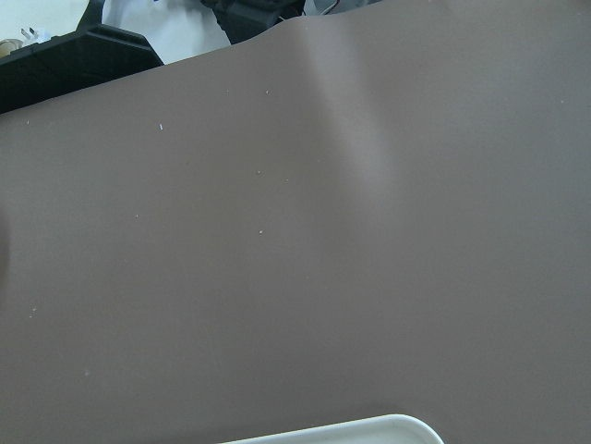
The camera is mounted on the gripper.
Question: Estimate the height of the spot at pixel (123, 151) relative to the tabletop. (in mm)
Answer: 0 mm

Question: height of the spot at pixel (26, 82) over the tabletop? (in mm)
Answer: 18 mm

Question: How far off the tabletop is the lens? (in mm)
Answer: 356 mm

